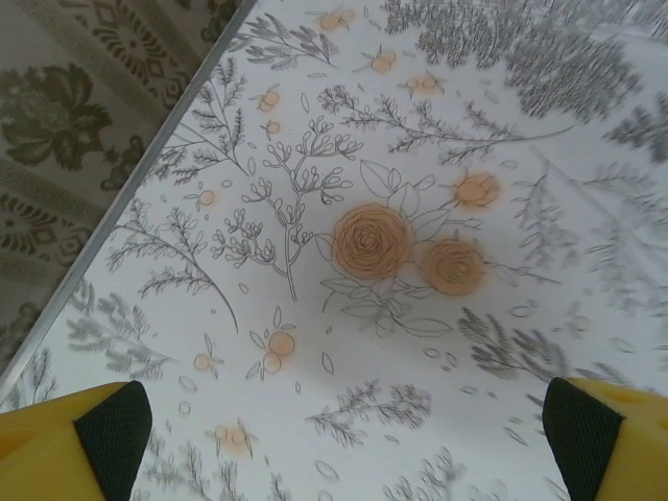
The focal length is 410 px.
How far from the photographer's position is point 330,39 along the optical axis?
0.242 meters

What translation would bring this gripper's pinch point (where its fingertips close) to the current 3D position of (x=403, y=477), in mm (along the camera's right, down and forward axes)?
(25, 59, 73)

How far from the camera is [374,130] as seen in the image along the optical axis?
21.7 centimetres

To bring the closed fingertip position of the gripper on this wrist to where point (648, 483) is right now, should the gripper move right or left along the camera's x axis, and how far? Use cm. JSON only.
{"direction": "right", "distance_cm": 4.7}

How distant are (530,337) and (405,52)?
16.4 cm

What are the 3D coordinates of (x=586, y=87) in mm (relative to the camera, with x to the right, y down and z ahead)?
(122, -81, 197)

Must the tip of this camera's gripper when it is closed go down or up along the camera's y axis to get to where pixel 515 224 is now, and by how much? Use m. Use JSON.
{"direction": "up", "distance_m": 0.046}

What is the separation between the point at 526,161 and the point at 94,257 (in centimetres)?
24.1

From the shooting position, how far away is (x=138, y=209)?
0.238 m

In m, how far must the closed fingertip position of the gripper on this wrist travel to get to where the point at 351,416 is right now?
0.093

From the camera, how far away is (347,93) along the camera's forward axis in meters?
0.228

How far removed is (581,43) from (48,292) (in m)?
0.367

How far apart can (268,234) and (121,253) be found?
9.0 cm

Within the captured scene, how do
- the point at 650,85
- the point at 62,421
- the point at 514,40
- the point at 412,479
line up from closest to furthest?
the point at 62,421, the point at 412,479, the point at 650,85, the point at 514,40

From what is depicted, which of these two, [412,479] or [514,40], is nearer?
[412,479]

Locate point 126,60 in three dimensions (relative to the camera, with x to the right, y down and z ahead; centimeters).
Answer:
(-14.4, -13.0, 27.4)

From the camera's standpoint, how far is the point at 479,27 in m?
0.221

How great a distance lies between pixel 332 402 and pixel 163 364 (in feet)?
0.296

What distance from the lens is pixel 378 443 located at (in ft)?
0.568

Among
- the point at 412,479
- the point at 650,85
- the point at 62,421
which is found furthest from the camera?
the point at 650,85

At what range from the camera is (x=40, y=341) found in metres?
0.232

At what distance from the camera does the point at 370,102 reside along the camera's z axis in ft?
0.731

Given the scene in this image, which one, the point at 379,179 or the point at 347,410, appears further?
the point at 379,179

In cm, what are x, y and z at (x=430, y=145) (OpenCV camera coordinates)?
(4.7, -5.4, 20.7)

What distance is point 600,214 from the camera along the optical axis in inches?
7.05

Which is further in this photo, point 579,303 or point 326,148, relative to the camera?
point 326,148

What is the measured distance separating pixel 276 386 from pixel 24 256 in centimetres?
20.3
